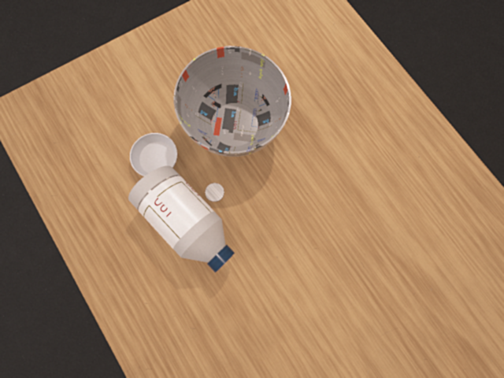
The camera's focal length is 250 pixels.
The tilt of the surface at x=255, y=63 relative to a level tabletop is 78 deg.
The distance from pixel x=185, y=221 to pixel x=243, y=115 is 6.6 in.
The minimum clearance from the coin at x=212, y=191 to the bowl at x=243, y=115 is 1.6 in.
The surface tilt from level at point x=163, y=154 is 0 deg.
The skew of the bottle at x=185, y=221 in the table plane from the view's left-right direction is 46 deg.
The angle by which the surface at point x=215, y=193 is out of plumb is 90 deg.
